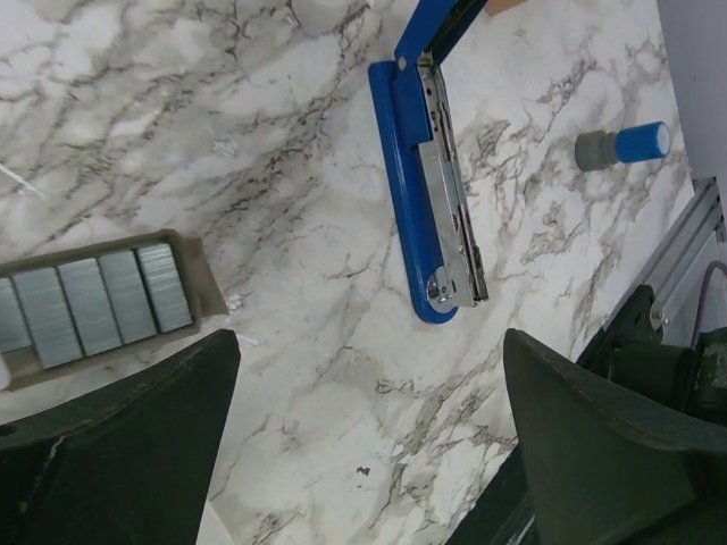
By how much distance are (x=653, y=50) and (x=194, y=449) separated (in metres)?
0.562

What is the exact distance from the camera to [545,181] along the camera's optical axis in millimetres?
371

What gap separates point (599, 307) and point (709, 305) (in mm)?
274

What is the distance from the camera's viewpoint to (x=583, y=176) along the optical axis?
40.4cm

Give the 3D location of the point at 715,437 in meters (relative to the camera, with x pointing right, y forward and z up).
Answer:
(0.050, 0.066, -0.024)

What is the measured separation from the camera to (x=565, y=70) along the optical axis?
1.260ft

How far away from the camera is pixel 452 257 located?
0.893 feet

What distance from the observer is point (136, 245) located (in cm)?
19.7

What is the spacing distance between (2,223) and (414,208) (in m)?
0.184

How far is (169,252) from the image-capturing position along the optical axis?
20.3 cm

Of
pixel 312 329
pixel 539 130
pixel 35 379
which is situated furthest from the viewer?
pixel 539 130

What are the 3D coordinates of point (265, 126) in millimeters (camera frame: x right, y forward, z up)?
(-45, 233, 68)

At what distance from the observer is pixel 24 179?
0.179 m

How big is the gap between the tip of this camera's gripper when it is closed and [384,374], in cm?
13.7

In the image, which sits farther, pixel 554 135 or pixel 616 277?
pixel 616 277

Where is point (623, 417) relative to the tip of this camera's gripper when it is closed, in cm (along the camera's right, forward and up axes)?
(4.1, -7.0, -0.4)

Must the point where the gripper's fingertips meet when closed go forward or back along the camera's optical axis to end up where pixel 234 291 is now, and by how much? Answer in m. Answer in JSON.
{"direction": "forward", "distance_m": 0.077}

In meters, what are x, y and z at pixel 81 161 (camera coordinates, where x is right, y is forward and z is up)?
(-0.105, 0.189, 0.041)

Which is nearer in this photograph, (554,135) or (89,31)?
(89,31)

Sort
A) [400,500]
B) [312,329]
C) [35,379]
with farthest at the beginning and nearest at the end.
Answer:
[400,500] → [312,329] → [35,379]

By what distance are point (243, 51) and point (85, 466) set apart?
0.198m

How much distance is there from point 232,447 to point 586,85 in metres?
0.386

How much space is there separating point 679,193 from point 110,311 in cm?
57.6

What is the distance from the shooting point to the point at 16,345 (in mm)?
173

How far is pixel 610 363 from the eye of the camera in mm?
415

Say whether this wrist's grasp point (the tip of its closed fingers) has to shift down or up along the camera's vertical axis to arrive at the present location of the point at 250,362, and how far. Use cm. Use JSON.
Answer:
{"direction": "down", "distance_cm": 2.1}

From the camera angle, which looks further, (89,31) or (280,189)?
(280,189)
